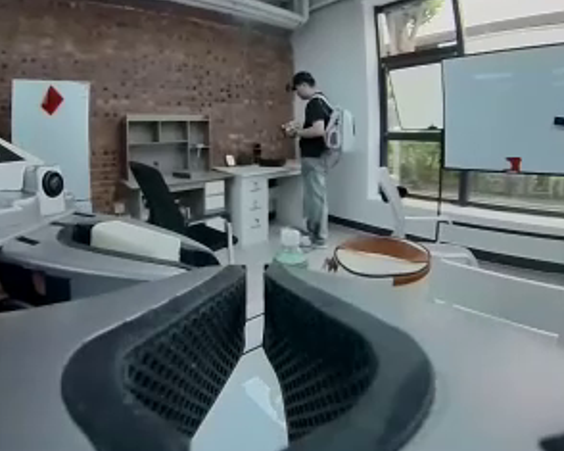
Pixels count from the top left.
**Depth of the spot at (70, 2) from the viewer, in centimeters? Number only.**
164

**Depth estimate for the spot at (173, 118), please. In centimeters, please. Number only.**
257

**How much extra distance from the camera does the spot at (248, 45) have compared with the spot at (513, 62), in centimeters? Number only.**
140

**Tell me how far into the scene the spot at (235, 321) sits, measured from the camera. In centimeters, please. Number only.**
11

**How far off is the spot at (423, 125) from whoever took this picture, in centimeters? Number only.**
296

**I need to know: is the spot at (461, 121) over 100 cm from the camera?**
yes

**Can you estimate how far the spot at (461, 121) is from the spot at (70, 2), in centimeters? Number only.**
361

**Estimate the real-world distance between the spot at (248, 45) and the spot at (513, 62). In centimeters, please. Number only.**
281

